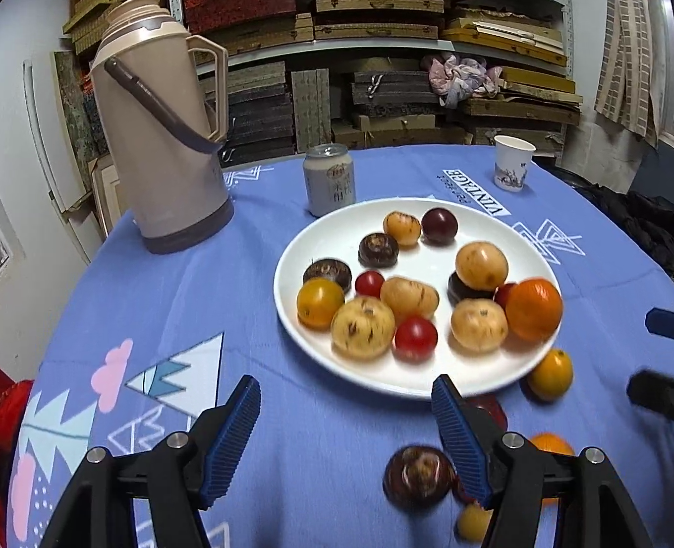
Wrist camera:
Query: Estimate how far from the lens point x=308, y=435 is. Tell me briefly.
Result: About 18.6 cm from the camera.
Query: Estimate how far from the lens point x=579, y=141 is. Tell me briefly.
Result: About 119.6 cm from the camera.
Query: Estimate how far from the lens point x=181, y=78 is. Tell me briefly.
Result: About 29.4 cm from the camera.
